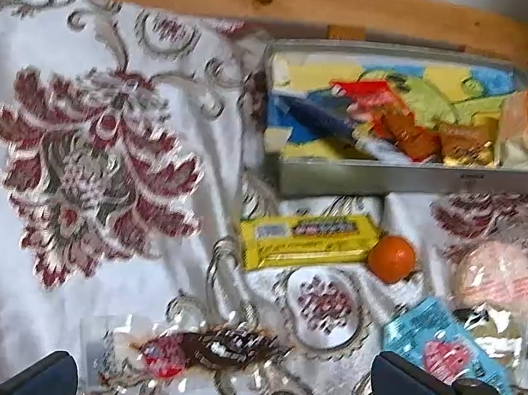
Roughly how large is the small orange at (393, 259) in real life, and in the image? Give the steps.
Physical size ≈ 3.4 cm
Edge pixels: (377, 278), (410, 241)
Apparent size = √((410 − 377)² + (278 − 241)²) = 50 px
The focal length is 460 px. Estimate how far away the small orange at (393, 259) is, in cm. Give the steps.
Distance = focal length × physical size ÷ apparent size = 460 × 3.4 ÷ 50 = 31.3 cm
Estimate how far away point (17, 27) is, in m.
0.315
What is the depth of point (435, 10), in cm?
48.3
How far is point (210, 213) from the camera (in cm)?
32.1
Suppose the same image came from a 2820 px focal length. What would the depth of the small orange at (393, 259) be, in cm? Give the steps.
Distance = focal length × physical size ÷ apparent size = 2820 × 3.4 ÷ 50 = 191.8 cm
